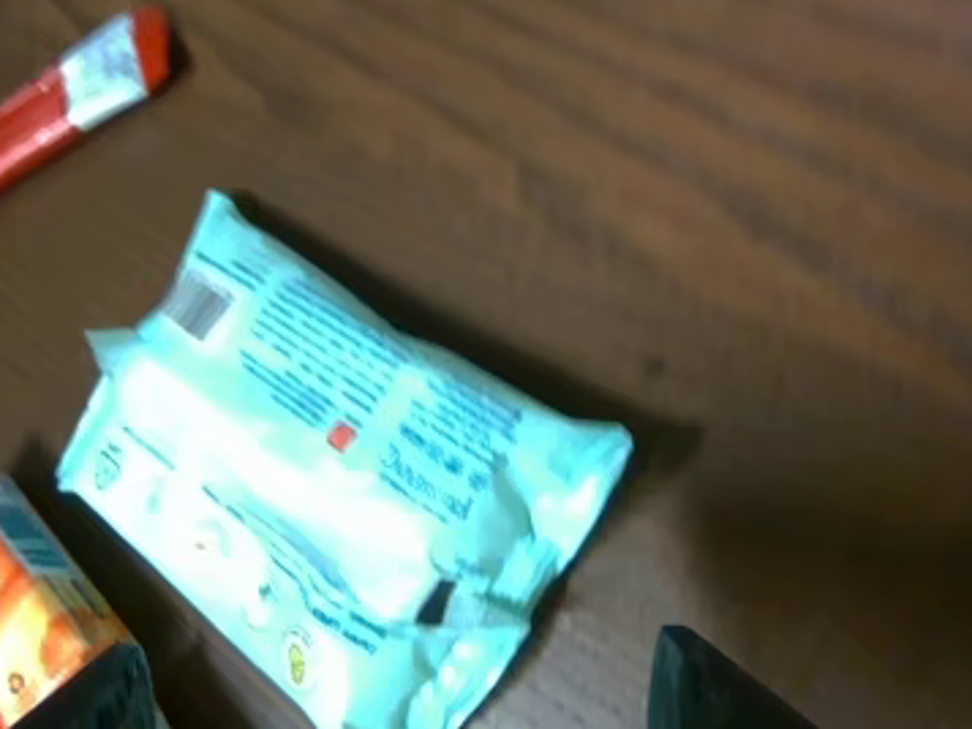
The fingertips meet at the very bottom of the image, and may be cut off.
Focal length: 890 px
What is the lateral distance, with direction, from the gripper tips to the pale green plastic packet? (in cm)
0.5cm left

In the direction the fingers point, how far is the pale green plastic packet ahead of the jaws? (in cm)
7.3cm

